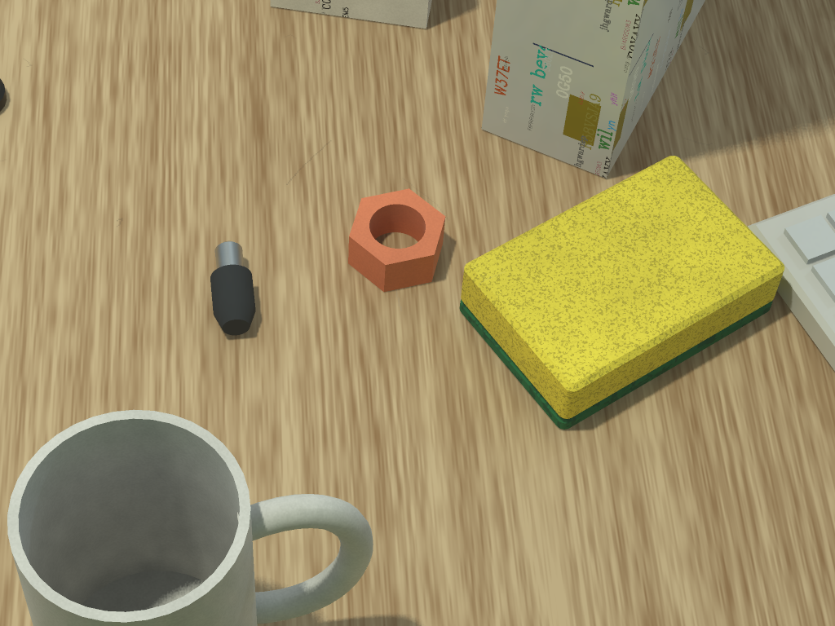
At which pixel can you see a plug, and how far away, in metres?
[232, 290], 0.638 metres

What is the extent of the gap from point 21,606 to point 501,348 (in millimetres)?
189

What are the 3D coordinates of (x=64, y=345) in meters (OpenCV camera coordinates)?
(-0.126, 0.012, 0.639)

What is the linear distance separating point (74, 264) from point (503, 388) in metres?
0.165

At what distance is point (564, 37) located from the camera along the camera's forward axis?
64.8 centimetres

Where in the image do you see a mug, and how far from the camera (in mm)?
(161,531), 562 mm

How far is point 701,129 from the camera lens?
714 mm

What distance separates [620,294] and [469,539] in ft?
0.338

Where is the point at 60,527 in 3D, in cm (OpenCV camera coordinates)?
(-10.6, 6.4, 53.2)

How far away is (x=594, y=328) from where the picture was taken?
621 mm

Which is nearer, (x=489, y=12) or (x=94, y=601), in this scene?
(x=94, y=601)

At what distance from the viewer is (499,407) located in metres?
0.633

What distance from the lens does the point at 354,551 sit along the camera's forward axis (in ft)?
1.742

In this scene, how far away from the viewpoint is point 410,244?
67.3cm

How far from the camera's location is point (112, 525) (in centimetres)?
55.4

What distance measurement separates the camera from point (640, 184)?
660mm

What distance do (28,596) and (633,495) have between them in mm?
221

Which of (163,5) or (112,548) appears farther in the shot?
(163,5)
